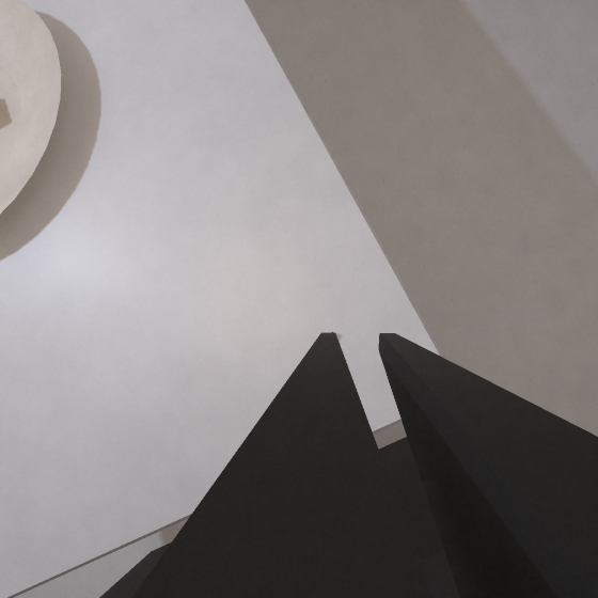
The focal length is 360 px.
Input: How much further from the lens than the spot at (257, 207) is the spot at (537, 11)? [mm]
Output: 675 mm.
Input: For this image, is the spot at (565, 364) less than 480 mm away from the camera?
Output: No.
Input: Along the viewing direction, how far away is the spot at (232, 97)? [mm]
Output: 271 mm.
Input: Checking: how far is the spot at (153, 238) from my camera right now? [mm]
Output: 262 mm.
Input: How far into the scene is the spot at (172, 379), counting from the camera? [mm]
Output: 242 mm.
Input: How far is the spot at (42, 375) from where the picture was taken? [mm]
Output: 259 mm.
